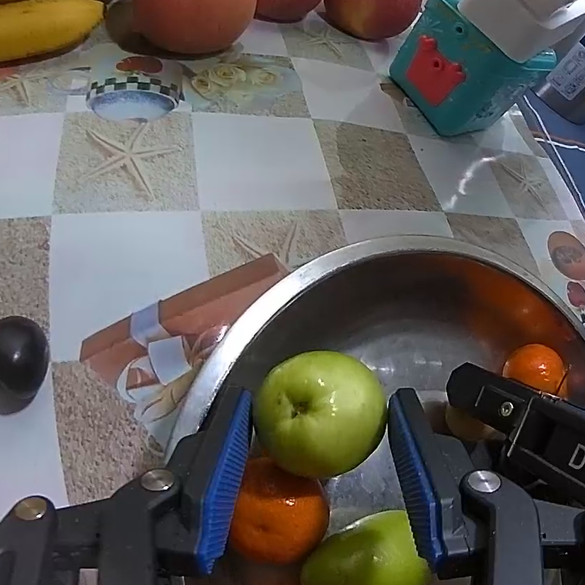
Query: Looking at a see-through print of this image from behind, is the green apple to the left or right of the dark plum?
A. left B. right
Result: A
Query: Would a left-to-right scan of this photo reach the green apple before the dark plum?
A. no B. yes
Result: A
